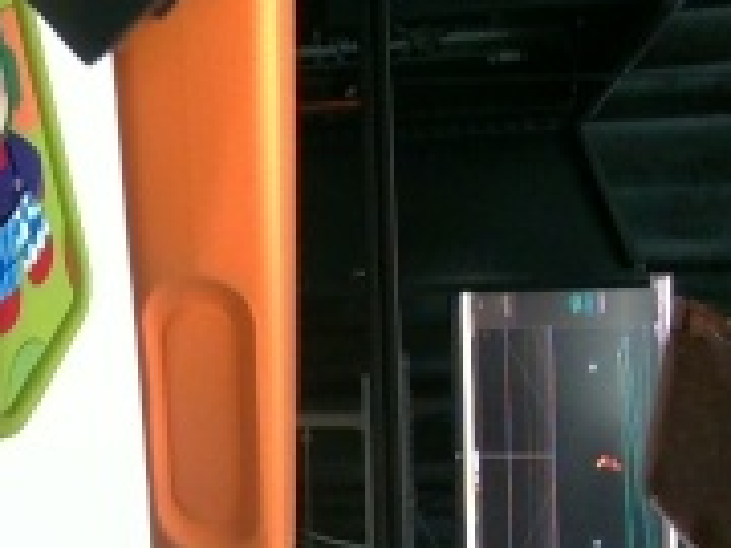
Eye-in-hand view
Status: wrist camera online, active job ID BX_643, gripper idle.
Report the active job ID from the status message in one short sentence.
The active job ID is BX_643.
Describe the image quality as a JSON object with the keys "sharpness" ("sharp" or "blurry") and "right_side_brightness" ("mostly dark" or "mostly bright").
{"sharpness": "blurry", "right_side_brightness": "mostly dark"}
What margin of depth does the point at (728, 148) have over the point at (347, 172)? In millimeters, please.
479 mm
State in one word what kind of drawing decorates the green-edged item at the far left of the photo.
Cartoon
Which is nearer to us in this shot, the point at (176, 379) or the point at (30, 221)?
the point at (176, 379)
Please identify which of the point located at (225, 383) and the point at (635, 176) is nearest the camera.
the point located at (225, 383)
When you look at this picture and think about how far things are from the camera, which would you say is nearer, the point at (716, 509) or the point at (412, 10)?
the point at (716, 509)
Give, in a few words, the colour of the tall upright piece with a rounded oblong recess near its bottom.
Bright orange
